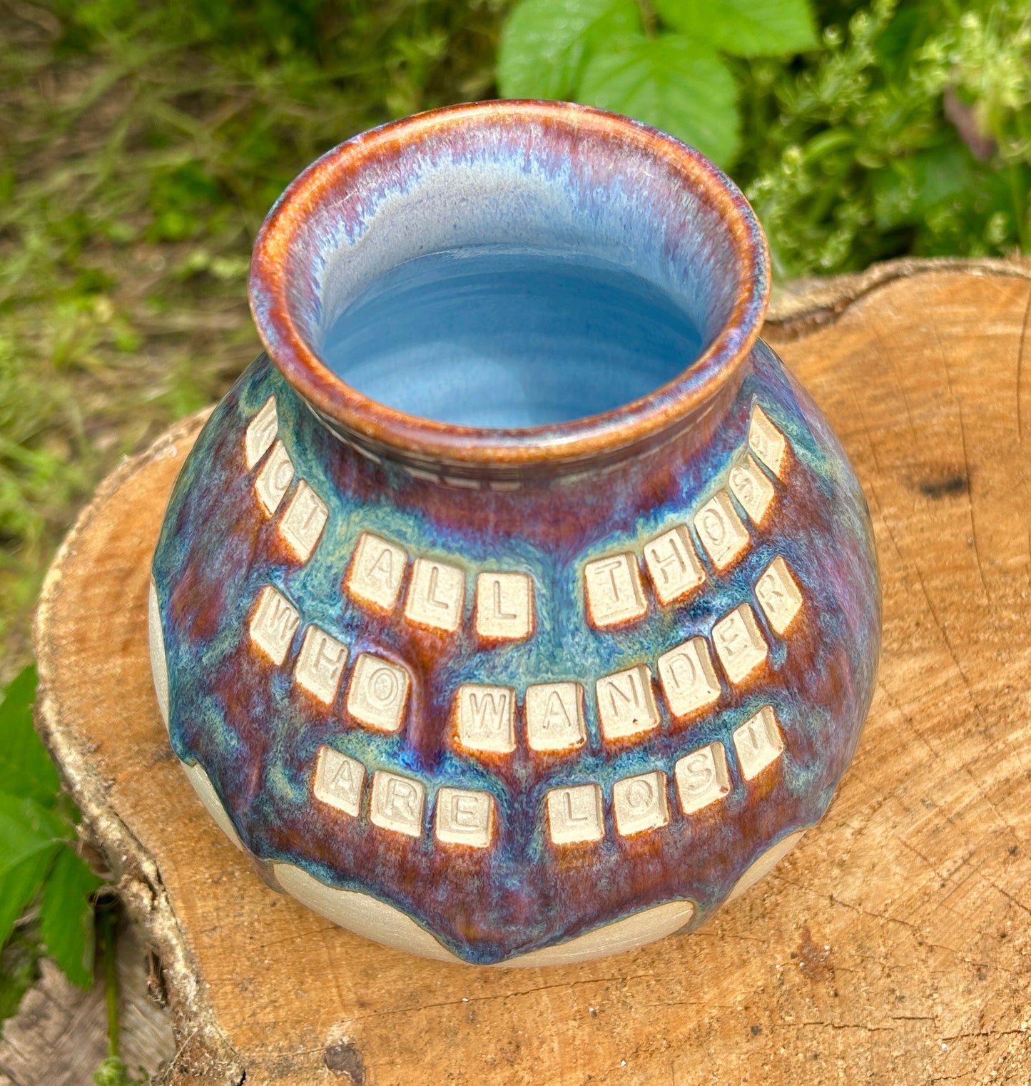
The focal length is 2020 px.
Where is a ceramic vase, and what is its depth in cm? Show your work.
Position in the image: (515, 565)
Opposite edges: (515, 102), (515, 962)
Apparent size = 962 - 102 = 860 px
Actual size ~ 15.7 cm
Depth = focal length * actual size / apparent size = 2020 * 15.7 / 860 = 36.9 cm
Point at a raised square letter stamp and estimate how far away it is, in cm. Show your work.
Position in the image: (688, 678)
Opposite edges: (688, 641), (689, 716)
Apparent size = sqrt((689 - 688)**2 + (716 - 641)**2) = 75 px
Actual size ~ 1.3 cm
Depth = focal length * actual size / apparent size = 2020 * 1.3 / 75 = 35.0 cm
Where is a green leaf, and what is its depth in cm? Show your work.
Position in the image: (668, 90)
Opposite edges: (593, 56), (738, 123)
Apparent size = sqrt((738 - 593)**2 + (123 - 56)**2) = 160 px
Actual size ~ 4.2 cm
Depth = focal length * actual size / apparent size = 2020 * 4.2 / 160 = 53.0 cm
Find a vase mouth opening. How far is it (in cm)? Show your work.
Position in the image: (536, 236)
Opposite edges: (250, 292), (767, 284)
Apparent size = sqrt((767 - 250)**2 + (292 - 284)**2) = 517 px
Actual size ~ 9.9 cm
Depth = focal length * actual size / apparent size = 2020 * 9.9 / 517 = 38.7 cm
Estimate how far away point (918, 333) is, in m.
0.54
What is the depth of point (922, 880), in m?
0.45
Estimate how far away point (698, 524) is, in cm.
36.2
